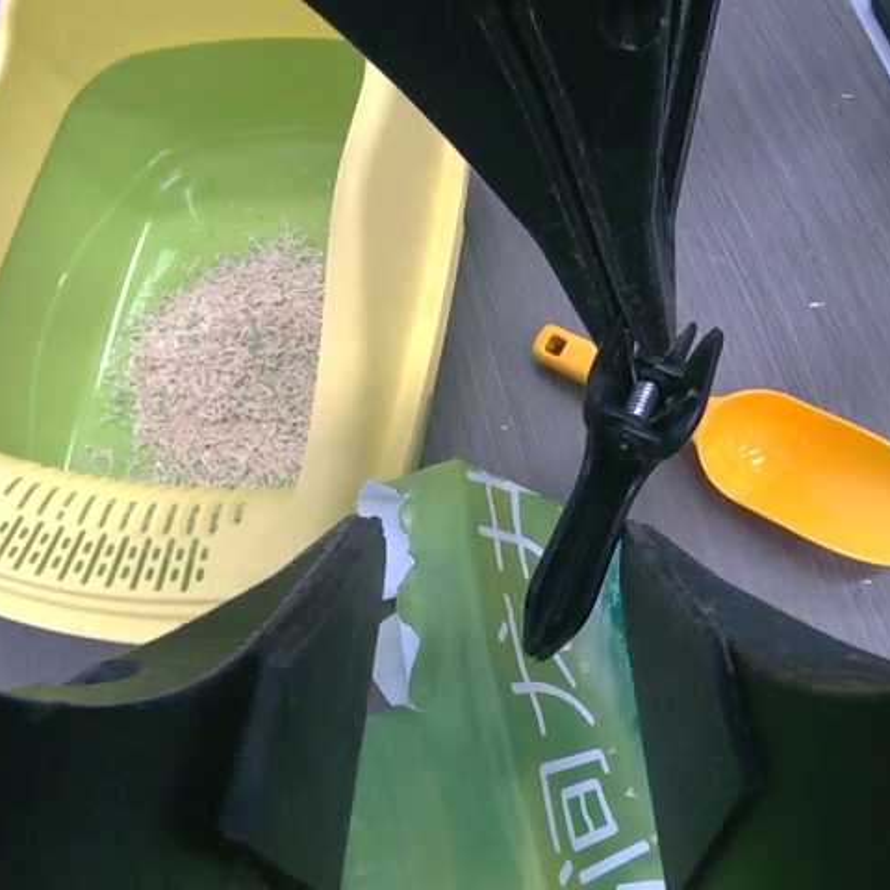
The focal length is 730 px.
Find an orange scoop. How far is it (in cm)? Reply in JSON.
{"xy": [824, 477], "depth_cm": 36.0}
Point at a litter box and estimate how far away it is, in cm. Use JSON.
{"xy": [403, 279], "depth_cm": 35.2}
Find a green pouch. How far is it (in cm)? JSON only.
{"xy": [479, 742], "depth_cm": 19.8}
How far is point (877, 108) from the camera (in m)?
0.450
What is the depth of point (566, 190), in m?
0.124
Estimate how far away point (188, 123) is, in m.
0.494
